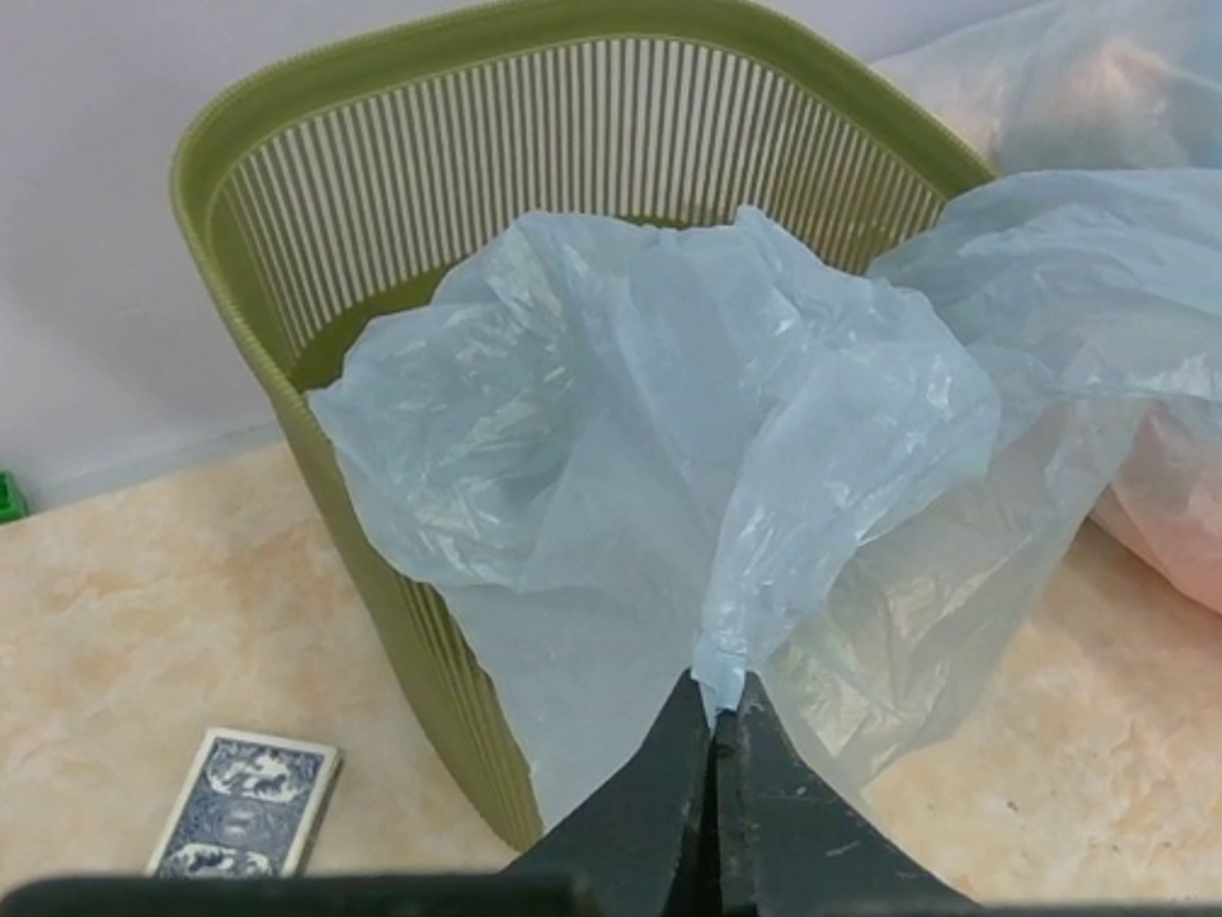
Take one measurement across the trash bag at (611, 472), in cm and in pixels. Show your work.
Physical size ~ 11.9 cm
Endpoints: (436, 586), (896, 289)
Apparent size = sqrt((896 - 436)**2 + (586 - 289)**2) = 548 px
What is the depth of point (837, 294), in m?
0.208
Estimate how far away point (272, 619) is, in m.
0.574
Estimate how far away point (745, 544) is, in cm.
15.0
